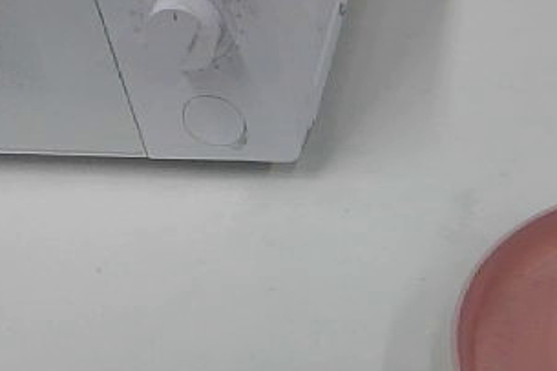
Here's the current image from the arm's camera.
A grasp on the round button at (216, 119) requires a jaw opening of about three centimetres.
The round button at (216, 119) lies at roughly fifty-one centimetres from the camera.
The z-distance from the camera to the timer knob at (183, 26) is forty-five centimetres.
